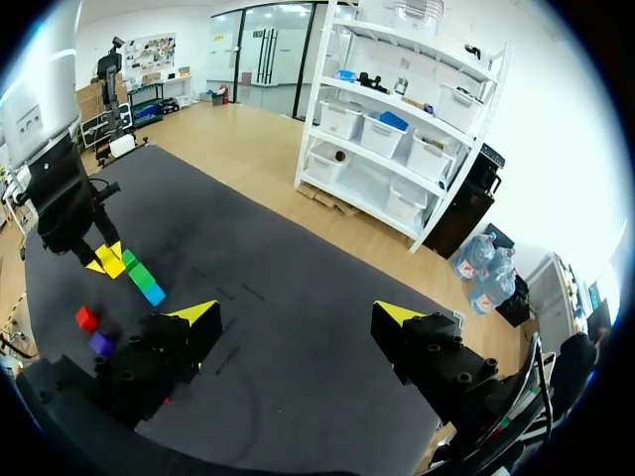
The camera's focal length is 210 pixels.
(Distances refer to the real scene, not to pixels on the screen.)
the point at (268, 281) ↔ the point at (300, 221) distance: 1.2 m
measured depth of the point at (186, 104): 3.1 m
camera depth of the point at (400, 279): 1.3 m
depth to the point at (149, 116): 2.4 m
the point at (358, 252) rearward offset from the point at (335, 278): 1.0 m
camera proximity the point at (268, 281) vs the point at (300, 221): the point at (268, 281)
